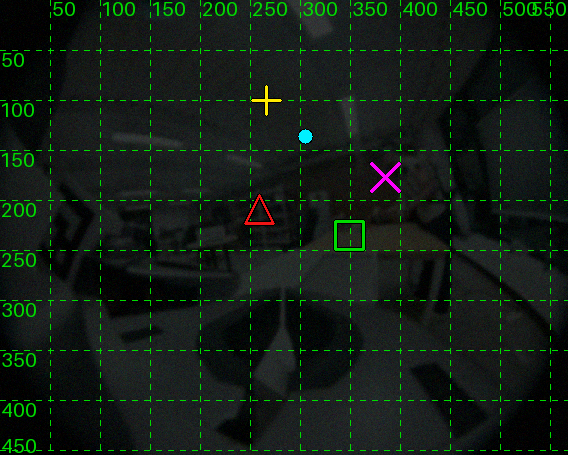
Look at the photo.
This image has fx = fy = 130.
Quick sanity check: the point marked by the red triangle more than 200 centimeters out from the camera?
yes
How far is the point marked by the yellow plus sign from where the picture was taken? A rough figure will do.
165 centimeters
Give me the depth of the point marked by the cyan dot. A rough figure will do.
290 centimeters
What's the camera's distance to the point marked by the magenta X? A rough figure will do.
293 centimeters
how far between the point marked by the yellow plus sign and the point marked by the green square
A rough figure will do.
225 centimeters
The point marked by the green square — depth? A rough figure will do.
123 centimeters
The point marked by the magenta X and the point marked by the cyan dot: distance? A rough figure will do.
231 centimeters
